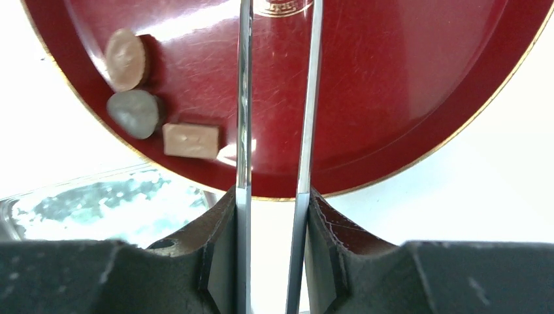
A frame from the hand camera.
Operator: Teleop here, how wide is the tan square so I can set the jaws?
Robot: 0.022m
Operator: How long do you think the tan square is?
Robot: 0.037m
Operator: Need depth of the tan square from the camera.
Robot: 0.188m
